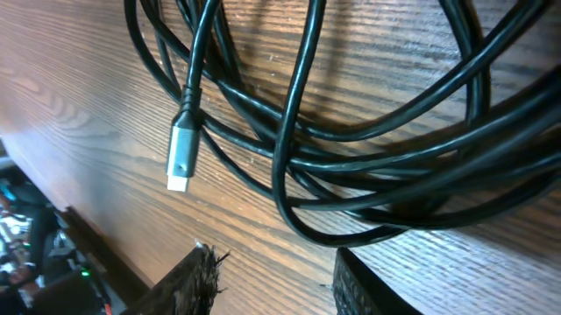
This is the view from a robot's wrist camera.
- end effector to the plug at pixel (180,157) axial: 0.028 metres
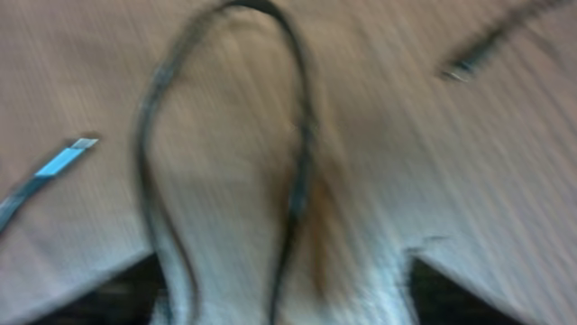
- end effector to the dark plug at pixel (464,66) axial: 0.092 metres
